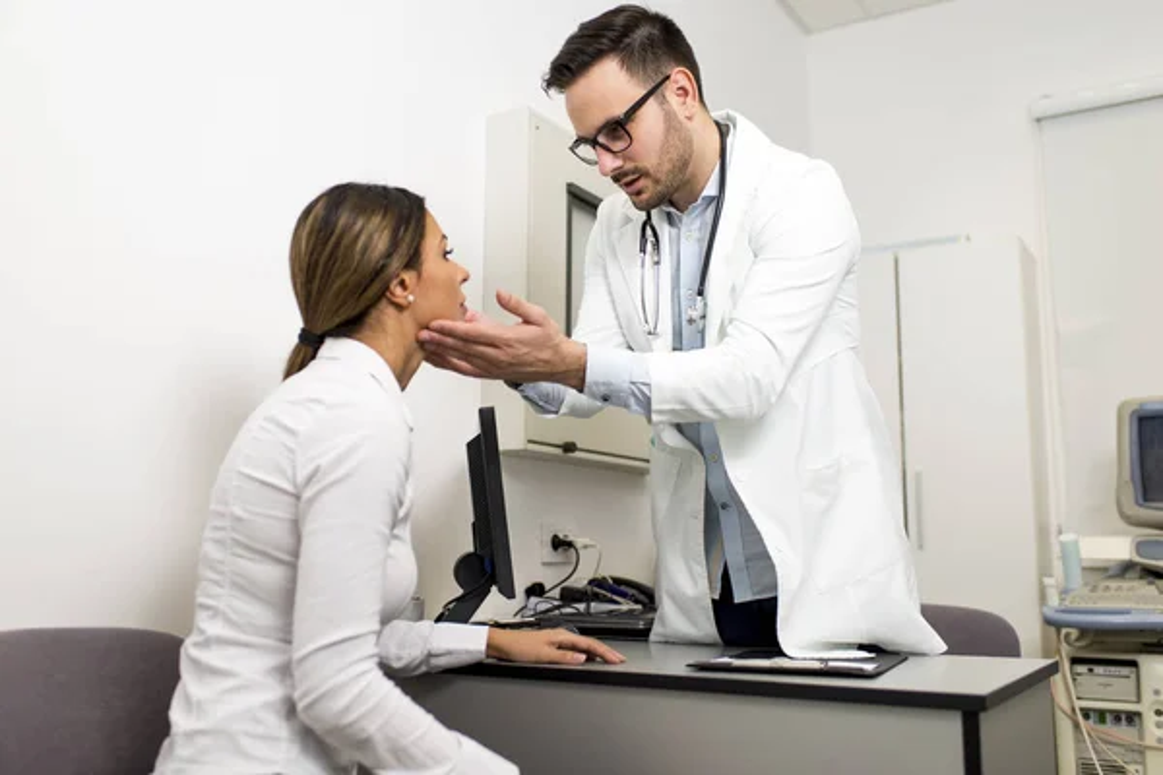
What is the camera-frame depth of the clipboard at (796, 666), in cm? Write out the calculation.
Edges: (687, 664), (901, 663)
Physical size parallel to the image plane ≈ 25.8 cm
Size in the image = sqrt((901 - 687)^2 + (664 - 663)^2) = 214 px
Focal length ≈ 1050 px
Distance from the camera = focal length * physical size / size in the image = 1050 * 25.8 / 214 = 126.6 cm
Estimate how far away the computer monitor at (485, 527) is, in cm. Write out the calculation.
Edges: (493, 408), (456, 622)
Physical size parallel to the image plane ≈ 32.2 cm
Size in the image = sqrt((493 - 456)^2 + (622 - 408)^2) = 217 px
Distance from the camera = focal length * physical size / size in the image = 1050 * 32.2 / 217 = 155.8 cm
